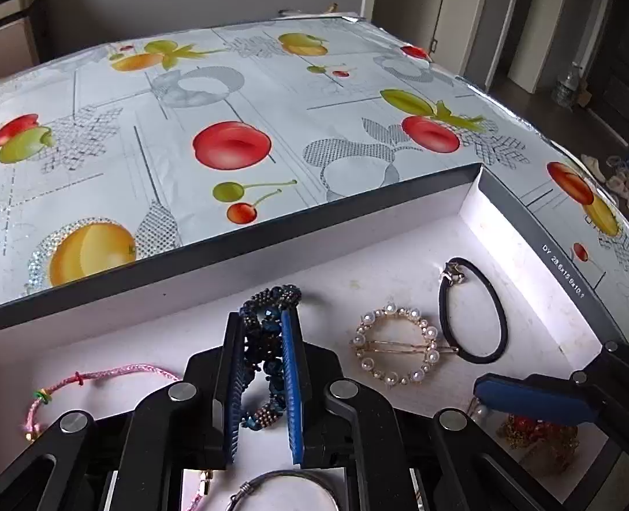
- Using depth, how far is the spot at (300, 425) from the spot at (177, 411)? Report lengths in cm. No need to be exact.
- 3 centimeters
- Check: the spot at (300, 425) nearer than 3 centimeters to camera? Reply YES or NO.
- NO
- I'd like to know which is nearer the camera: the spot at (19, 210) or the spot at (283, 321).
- The spot at (283, 321)
